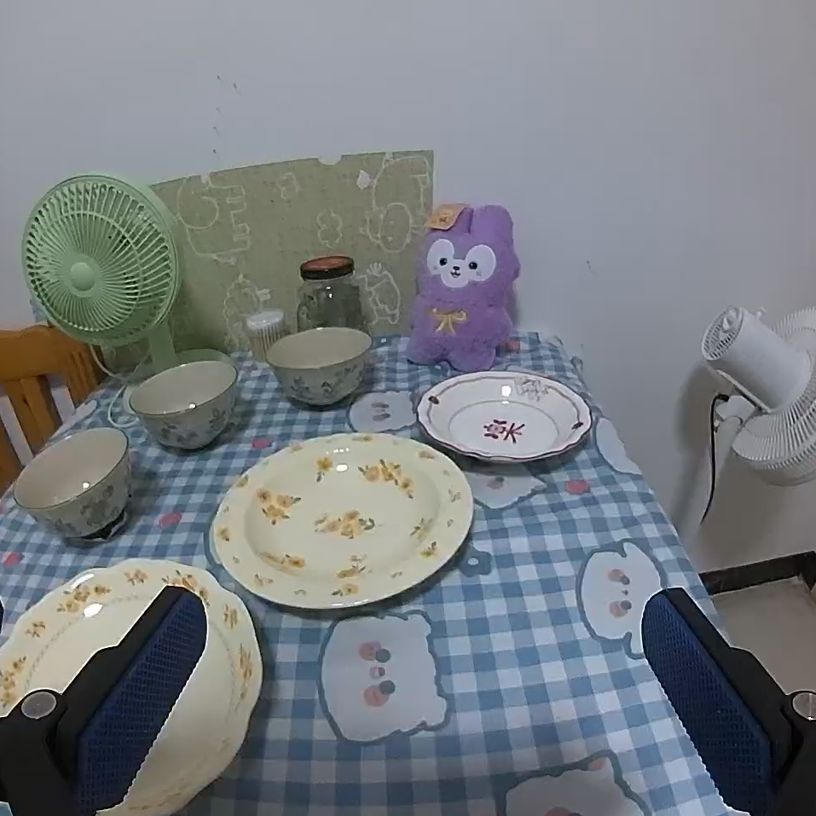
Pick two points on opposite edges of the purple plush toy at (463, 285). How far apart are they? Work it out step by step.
Actual span: about 11.8 cm
Endpoints: (418, 279), (509, 292)
Apparent span = sqrt((509 - 418)^2 + (292 - 279)^2) = 92 px
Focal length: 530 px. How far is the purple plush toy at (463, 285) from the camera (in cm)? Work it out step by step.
Distance from the camera = focal length * actual span / apparent span = 530 * 11.8 / 92 = 68.0 cm
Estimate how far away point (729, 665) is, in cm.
7.7
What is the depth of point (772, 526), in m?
1.072
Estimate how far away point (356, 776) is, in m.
0.252
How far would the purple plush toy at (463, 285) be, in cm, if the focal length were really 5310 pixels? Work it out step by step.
Distance from the camera = focal length * actual span / apparent span = 5310 * 11.8 / 92 = 681.1 cm
